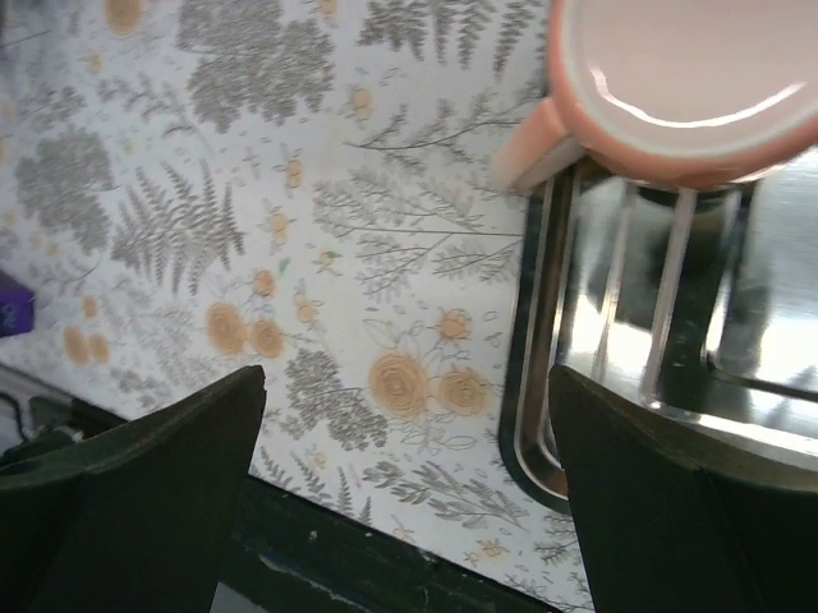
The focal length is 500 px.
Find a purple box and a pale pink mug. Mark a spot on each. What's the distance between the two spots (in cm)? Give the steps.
Purple box: pixel (15, 296), depth: about 48.0 cm
Pale pink mug: pixel (678, 92), depth: about 12.5 cm
Gap in the image plane: about 45.0 cm
Depth gap = 48.0 - 12.5 = 35.5 cm
Distance = sqrt(gap in the image plane^2 + depth gap^2) = sqrt(45.0^2 + 35.5^2) = 57.3 cm
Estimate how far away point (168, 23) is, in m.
0.329
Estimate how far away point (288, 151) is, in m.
0.304
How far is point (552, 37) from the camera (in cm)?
13.9
